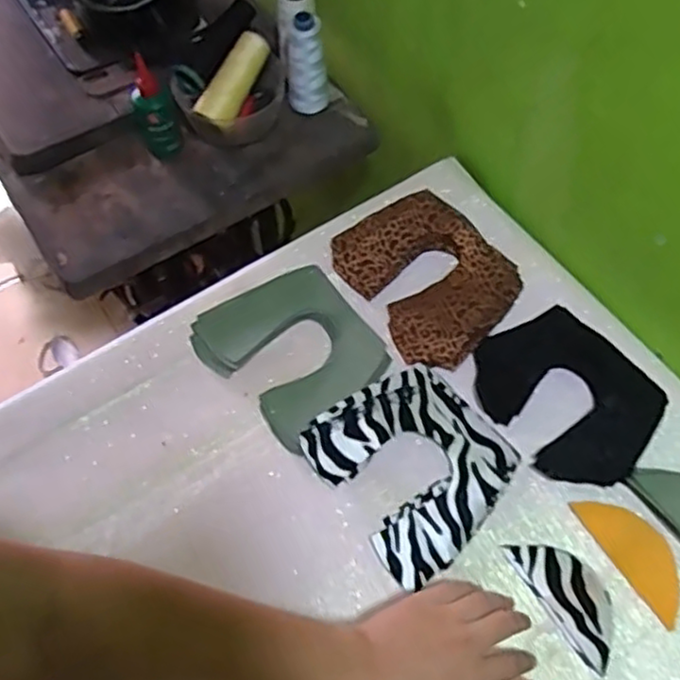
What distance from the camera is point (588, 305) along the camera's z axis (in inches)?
26.38

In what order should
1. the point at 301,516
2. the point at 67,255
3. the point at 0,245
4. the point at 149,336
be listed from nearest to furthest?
the point at 301,516 < the point at 149,336 < the point at 67,255 < the point at 0,245

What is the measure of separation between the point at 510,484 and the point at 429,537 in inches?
3.37

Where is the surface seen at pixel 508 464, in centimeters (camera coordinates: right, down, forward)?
(14.4, 10.6, 58.9)

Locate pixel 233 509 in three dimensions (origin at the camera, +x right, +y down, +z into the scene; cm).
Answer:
(-9.0, 14.4, 58.3)

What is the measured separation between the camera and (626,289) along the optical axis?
0.644 metres

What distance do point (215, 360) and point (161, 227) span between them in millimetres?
186

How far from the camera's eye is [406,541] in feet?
1.801

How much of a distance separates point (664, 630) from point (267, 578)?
0.310 metres

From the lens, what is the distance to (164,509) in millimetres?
582

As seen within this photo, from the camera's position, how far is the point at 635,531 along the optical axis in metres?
0.562

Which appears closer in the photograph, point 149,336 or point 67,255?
point 149,336

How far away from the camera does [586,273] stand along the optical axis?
2.250 feet

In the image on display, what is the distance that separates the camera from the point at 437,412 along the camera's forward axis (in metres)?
0.607

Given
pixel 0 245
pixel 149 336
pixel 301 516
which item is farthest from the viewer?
pixel 0 245

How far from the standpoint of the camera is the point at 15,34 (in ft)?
2.746

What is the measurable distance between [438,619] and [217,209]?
1.552 feet

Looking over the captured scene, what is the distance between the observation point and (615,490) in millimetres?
576

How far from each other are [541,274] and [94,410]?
44.4 cm

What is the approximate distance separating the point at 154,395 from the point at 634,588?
1.424 ft

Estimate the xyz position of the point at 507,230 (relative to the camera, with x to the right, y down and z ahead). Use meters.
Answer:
(0.173, -0.112, 0.709)

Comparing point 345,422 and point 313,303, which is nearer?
point 345,422

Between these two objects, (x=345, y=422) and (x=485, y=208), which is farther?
(x=485, y=208)
